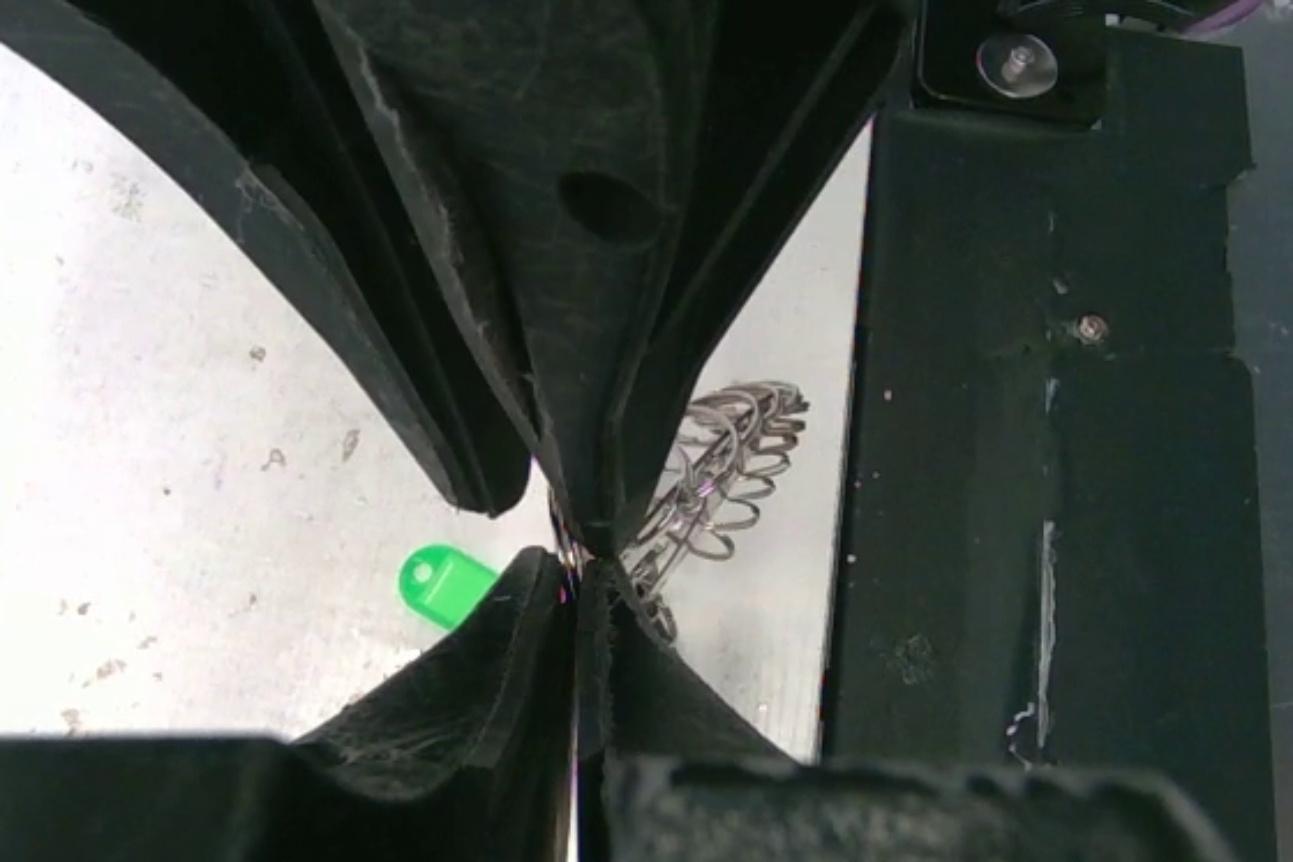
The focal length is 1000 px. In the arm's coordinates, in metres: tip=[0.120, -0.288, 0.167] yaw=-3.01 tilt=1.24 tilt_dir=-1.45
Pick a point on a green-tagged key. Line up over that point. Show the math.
Green-tagged key: pixel (446, 581)
Going straight down, the gripper lands at: (574, 569)
Gap right in the picture ≈ -0.038 m
Gap up in the picture ≈ 0.032 m
Picture right, in the arm's axes = (cos(yaw), sin(yaw)) = (cos(-3.01), sin(-3.01)) = (-0.991, -0.131)
Picture up, in the arm's axes = (-sin(yaw), cos(yaw)) = (0.131, -0.991)
Move = gap right · picture right + gap up · picture up = -0.038 · (-0.991, -0.131) + 0.032 · (0.131, -0.991) = (0.042, -0.027) m
Goal = tip + move = (0.120, -0.288) + (0.042, -0.027) = (0.162, -0.315) m
Distance to move = √(0.042² + (-0.027)²) = 0.050 m
Lined up to begin with (within 0.02 m)? 0.050 ≥ 0.02, so no
